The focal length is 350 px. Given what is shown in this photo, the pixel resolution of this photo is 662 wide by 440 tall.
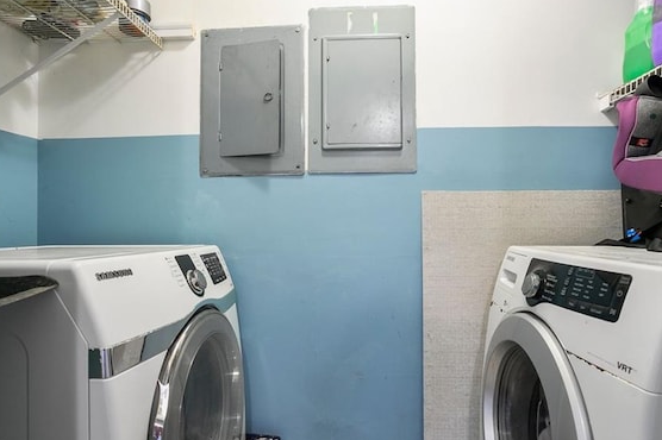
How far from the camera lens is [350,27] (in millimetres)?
1376

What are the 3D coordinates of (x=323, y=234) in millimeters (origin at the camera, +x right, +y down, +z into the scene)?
(-27, 60, 1365)

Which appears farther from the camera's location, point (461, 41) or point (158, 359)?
point (461, 41)

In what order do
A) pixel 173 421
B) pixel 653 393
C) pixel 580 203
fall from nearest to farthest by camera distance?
pixel 653 393, pixel 173 421, pixel 580 203

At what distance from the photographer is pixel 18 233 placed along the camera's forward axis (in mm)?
1415

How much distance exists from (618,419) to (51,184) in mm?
1946

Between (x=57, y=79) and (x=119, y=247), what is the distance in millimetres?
861

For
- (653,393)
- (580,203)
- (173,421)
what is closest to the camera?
(653,393)

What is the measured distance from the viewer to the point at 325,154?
137cm

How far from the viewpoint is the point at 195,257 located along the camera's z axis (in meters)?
1.11

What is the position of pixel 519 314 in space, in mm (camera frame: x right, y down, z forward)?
(508, 255, 896)

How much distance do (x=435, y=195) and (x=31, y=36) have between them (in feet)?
5.58

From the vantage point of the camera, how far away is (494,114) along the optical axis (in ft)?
4.36

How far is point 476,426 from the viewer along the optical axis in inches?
49.2

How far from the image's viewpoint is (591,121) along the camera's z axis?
130 centimetres

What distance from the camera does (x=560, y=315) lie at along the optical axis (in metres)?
0.73

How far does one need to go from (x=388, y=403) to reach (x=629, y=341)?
3.10 feet

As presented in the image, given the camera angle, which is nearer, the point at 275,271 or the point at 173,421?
the point at 173,421

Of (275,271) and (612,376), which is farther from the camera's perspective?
(275,271)

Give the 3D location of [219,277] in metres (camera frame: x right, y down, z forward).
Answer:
(-0.37, 0.20, 1.19)

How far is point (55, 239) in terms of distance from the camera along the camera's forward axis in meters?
1.49

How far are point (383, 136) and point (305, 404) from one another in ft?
3.57

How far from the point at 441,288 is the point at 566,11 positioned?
118 centimetres
